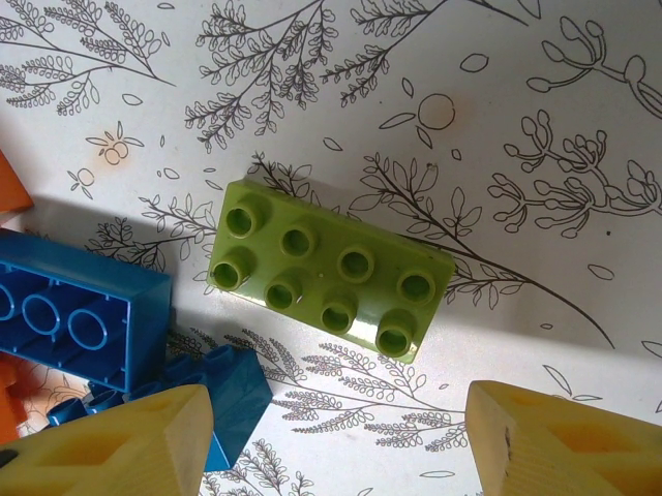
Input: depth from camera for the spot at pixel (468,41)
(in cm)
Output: About 9.5 cm.
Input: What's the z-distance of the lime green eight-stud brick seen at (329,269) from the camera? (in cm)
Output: About 10.7 cm.
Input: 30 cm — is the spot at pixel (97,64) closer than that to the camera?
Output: Yes.
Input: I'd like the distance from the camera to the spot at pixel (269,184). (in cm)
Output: About 11.5 cm.
